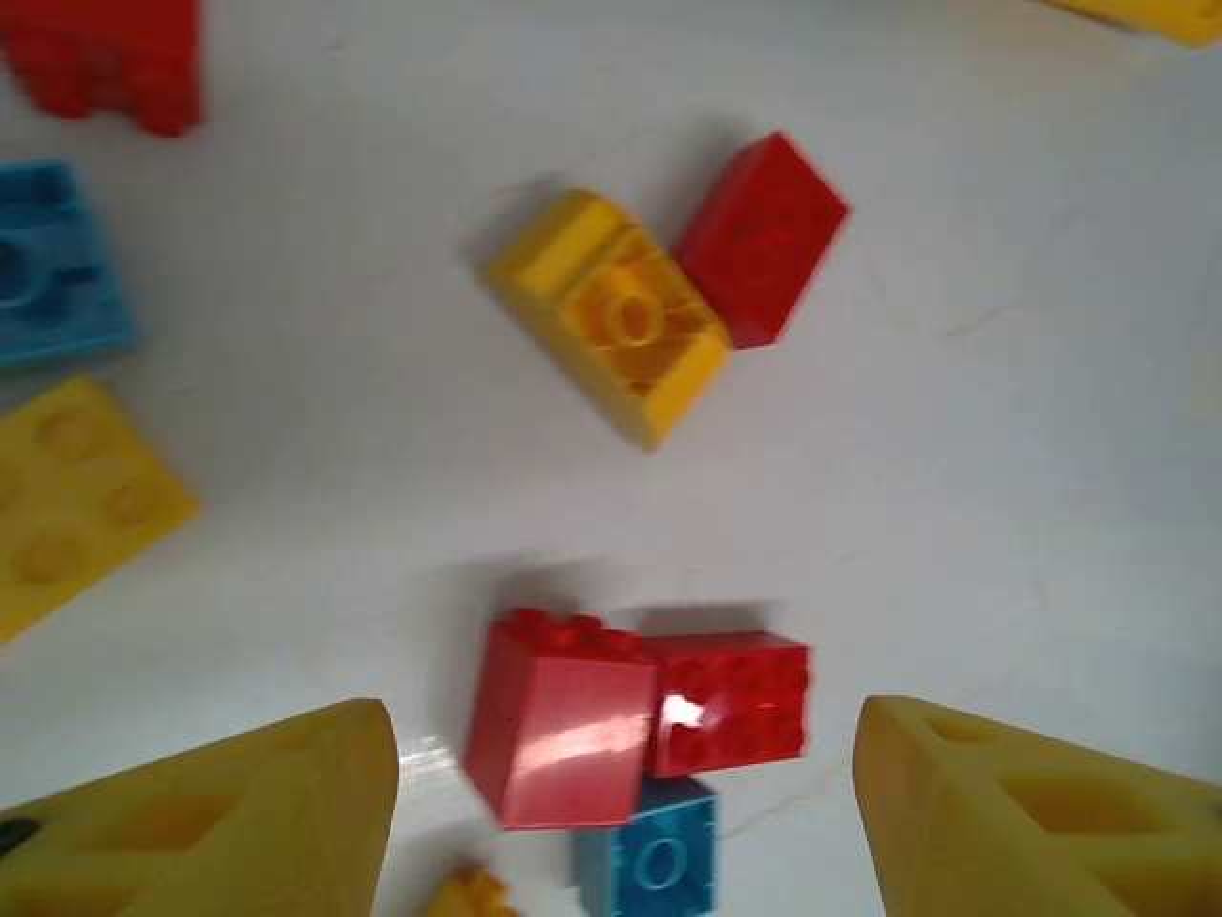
Operator: gripper aperture needed for the red lego near (753,247) in millimetres? Return JSON.
Robot: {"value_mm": 35}
Operator: Say which is more distant from the camera: the red lego near (753,247) or the blue brick near (62,297). Return JSON.
Robot: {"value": "red lego"}
Operator: Any idea how far the blue brick near (62,297) is from the red lego near (753,247) in millimetres? Return JSON.
Robot: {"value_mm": 152}
